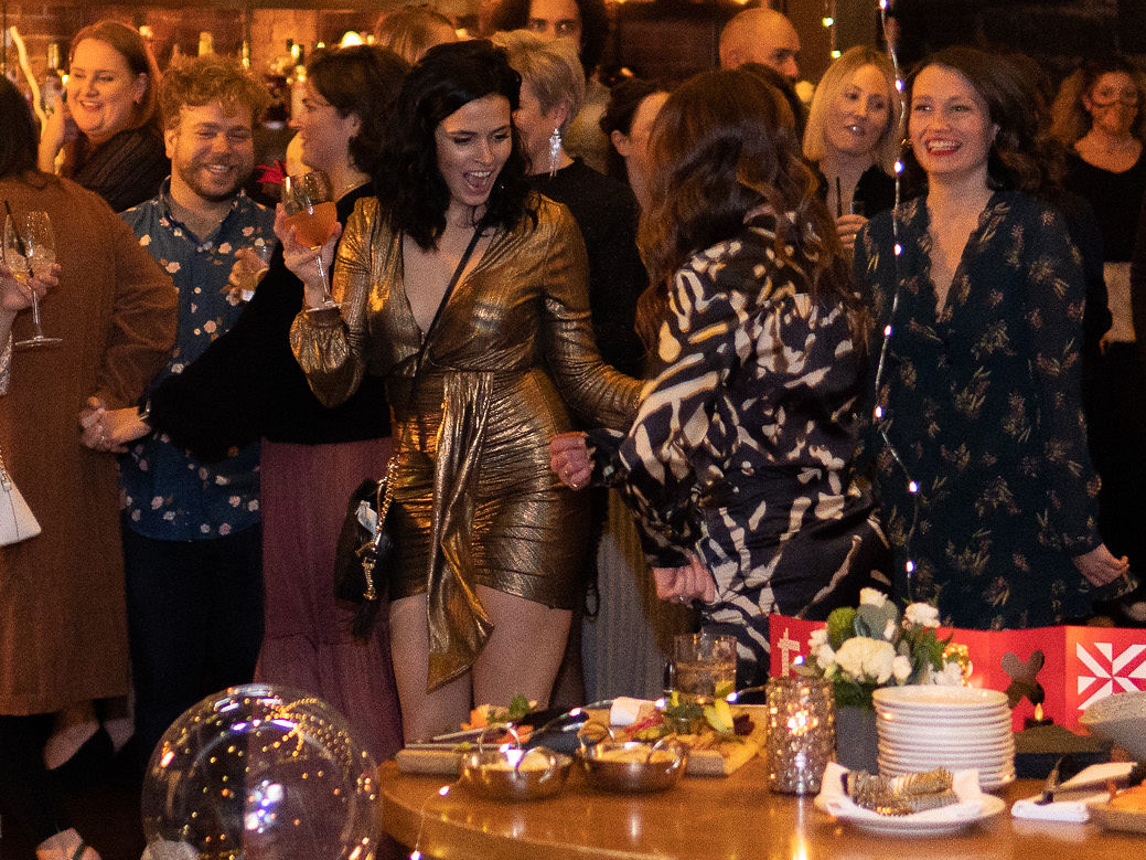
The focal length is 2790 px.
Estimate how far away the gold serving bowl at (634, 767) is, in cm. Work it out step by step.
Endpoints: (582, 764), (687, 764)
True size: about 12.1 cm
Apparent size = 687 - 582 = 105 px
Depth = focal length * true size / apparent size = 2790 * 12.1 / 105 = 321.5 cm
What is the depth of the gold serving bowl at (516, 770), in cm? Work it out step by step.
Endpoints: (459, 773), (568, 775)
True size: about 12.4 cm
Apparent size = sqrt((568 - 459)^2 + (775 - 773)^2) = 109 px
Depth = focal length * true size / apparent size = 2790 * 12.4 / 109 = 317.4 cm
